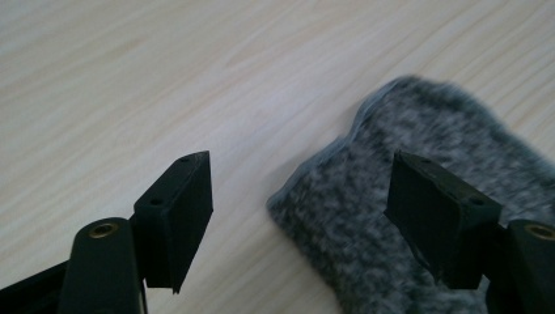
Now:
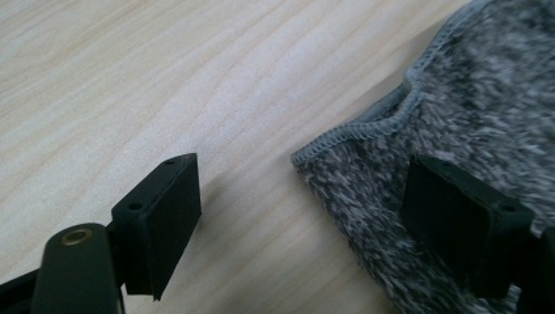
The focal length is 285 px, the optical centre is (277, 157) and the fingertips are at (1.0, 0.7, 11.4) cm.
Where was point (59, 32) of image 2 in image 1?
[144, 125]
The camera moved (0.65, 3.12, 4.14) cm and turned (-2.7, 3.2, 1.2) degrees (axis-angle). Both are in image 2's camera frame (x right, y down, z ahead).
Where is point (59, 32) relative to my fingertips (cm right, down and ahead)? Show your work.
Same point in image 1: (144, 125)
Lens distortion: small
Without the rotation = (144, 125) rotated by (2.7, -3.2, -1.2) degrees = (122, 113)
Shift in y = 113 - 32 = 81 px
Pixels from centre = 113 - 157 = -44 px
Depth = (focal length · move down - pixels from centre · move ahead) / shift = (285 · 3.12 - (-44) · 4.14) / 81 = (889.2 - (-182.16)) / 81 = 1071.36 / 81 = 13.2 cm
Right of the camera ≈ -10.2 cm
Down from the camera ≈ -5.9 cm
From the fingertips = (right, down, depth) - fingertips = (-10.2, -5.9, 13.2) - (1.0, 0.7, 11.4) = (-11.2, -6.6, 1.8) cm
Would the fingertips close on that exact spot? no
